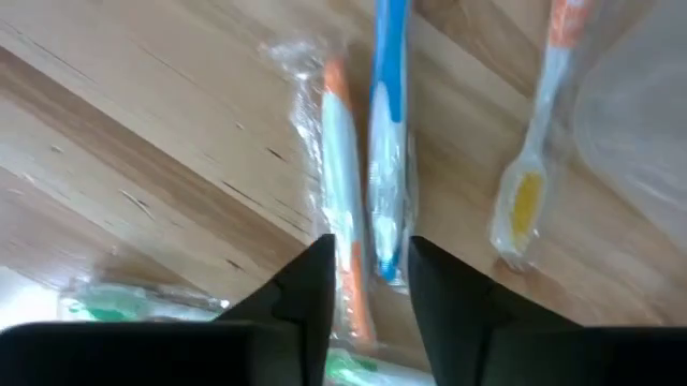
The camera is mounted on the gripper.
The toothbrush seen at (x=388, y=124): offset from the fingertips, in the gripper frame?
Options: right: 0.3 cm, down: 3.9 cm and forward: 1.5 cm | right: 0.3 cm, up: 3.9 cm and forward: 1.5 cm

right: 0.3 cm, up: 3.9 cm and forward: 1.5 cm

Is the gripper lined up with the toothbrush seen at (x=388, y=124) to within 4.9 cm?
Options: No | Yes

Yes

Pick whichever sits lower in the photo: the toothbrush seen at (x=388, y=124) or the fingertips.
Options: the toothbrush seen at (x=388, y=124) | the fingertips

the fingertips

